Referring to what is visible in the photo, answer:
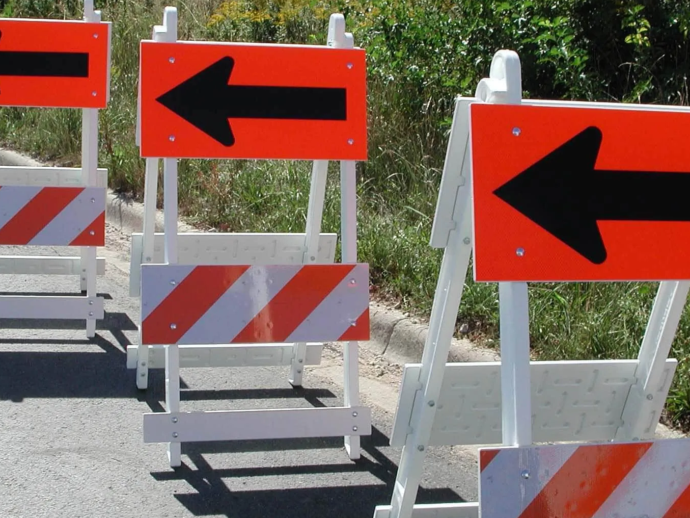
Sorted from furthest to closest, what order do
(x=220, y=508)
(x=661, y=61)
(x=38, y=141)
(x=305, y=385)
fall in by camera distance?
1. (x=38, y=141)
2. (x=661, y=61)
3. (x=305, y=385)
4. (x=220, y=508)

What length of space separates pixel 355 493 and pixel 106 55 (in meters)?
3.23

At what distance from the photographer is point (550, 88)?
8137mm

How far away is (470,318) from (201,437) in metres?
1.82

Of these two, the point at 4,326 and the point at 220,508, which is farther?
the point at 4,326

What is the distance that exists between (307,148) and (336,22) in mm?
591

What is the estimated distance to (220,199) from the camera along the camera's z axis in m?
8.39

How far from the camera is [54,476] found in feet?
14.7

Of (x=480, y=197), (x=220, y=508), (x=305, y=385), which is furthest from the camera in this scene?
(x=305, y=385)

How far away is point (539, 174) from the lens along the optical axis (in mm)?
3094

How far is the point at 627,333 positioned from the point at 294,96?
6.37 ft

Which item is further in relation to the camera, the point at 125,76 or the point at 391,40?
the point at 125,76

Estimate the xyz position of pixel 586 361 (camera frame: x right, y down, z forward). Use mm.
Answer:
(838, 357, 3993)

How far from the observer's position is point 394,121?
28.4ft

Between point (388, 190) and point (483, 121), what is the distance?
490 centimetres

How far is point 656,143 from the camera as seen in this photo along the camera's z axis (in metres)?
3.21

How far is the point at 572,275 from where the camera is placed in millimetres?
3054

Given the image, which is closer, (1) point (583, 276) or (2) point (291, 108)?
(1) point (583, 276)

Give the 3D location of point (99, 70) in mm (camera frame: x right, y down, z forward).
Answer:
(-1435, -1101, 6565)

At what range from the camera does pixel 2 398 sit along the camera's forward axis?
211 inches

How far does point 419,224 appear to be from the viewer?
7.12m

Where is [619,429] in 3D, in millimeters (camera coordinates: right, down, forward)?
(955, 592, 4001)

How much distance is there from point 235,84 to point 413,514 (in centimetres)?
199
